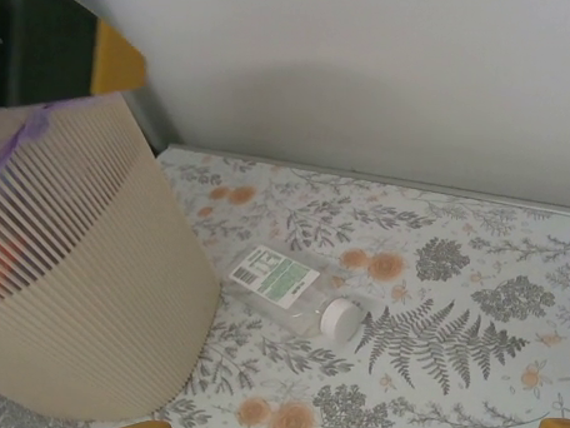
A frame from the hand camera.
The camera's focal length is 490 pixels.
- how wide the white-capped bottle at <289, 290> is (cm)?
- 6.7 cm
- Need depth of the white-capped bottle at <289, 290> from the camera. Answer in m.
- 0.492 m
